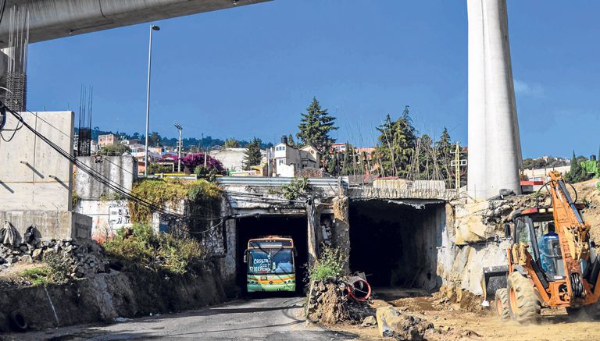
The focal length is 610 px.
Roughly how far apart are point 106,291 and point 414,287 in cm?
2398

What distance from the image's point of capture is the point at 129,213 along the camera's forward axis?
32.8 metres

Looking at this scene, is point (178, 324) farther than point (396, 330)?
Yes

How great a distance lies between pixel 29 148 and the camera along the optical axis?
22.1 m

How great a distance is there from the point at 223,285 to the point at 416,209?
13.7 meters

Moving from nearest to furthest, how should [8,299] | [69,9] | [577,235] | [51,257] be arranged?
[577,235]
[8,299]
[51,257]
[69,9]

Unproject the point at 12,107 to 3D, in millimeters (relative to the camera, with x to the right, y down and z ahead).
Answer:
(-10779, -2376, 23016)

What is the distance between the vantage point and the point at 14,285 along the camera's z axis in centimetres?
1739

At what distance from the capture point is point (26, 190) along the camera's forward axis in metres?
22.1

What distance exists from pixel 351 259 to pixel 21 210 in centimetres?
2988

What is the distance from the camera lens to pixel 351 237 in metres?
47.3

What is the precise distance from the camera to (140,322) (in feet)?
64.0

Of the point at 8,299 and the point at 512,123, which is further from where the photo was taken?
the point at 512,123

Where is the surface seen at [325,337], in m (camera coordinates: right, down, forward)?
(0.63, 4.15, 15.20)

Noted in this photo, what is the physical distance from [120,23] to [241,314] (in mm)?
16967

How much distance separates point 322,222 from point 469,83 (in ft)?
37.9

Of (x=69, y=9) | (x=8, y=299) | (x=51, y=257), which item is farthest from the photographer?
(x=69, y=9)

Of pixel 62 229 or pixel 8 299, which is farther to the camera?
pixel 62 229

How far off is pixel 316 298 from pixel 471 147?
17.0 metres

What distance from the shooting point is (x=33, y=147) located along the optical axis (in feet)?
72.6

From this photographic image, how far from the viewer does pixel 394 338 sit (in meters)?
15.0

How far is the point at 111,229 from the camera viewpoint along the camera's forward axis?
107ft

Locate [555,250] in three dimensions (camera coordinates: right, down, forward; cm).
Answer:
(630, 197, 1515)
